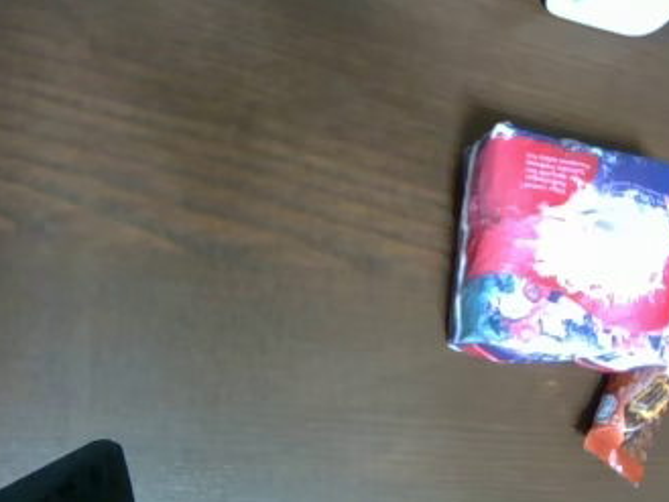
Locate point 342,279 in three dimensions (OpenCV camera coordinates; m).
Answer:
(0.006, 0.015, 0.363)

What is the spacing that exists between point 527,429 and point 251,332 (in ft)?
0.552

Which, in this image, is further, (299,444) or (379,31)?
(379,31)

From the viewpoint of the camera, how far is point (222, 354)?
13.60 inches

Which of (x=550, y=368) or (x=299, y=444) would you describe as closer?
(x=299, y=444)

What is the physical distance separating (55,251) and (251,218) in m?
0.092

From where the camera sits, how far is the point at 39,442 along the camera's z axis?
1.060ft

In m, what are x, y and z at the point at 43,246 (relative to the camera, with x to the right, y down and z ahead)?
(-0.134, -0.002, 0.335)

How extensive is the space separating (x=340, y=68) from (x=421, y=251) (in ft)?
0.374

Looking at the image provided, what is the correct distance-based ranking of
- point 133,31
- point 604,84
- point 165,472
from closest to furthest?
1. point 165,472
2. point 133,31
3. point 604,84

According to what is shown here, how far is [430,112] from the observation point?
0.387 meters

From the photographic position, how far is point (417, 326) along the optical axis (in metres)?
0.369

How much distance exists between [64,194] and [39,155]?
22 mm

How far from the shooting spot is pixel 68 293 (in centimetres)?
33.4

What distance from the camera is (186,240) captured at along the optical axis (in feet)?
1.145

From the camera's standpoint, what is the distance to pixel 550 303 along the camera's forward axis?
12.60 inches

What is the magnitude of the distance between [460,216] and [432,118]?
0.198 ft

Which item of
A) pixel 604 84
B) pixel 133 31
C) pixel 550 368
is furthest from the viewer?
pixel 604 84

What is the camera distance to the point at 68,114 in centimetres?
34.5

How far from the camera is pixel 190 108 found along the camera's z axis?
0.359 metres

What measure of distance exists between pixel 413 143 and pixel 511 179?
7.2 centimetres

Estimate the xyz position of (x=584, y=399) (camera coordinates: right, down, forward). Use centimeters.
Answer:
(15.2, 9.1, 38.4)

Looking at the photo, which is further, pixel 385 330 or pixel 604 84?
pixel 604 84
